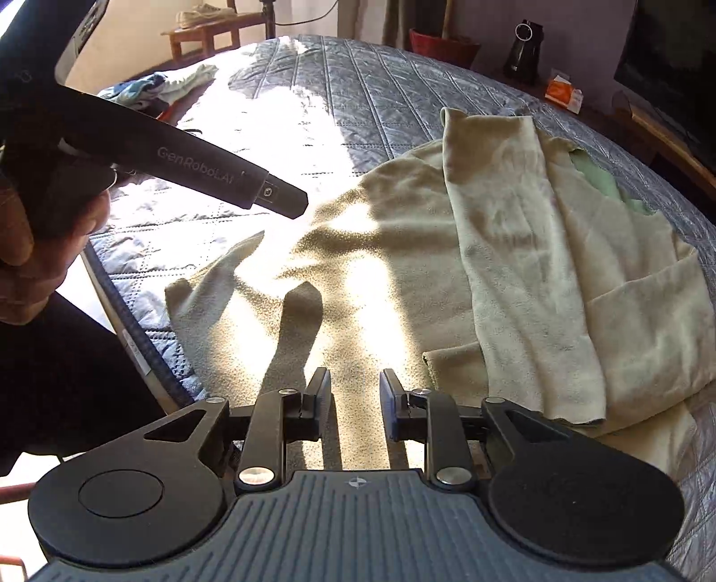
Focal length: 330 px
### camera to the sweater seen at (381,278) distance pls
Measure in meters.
Estimated at 0.209 meters.

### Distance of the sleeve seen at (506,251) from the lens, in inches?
It's 8.7 inches away.

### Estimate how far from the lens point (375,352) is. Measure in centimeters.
Somewhere near 18.2 centimeters.

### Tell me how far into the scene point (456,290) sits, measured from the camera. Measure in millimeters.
206 millimeters from the camera.

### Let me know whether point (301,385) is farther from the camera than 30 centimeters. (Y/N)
N

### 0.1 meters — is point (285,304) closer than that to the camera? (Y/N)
N

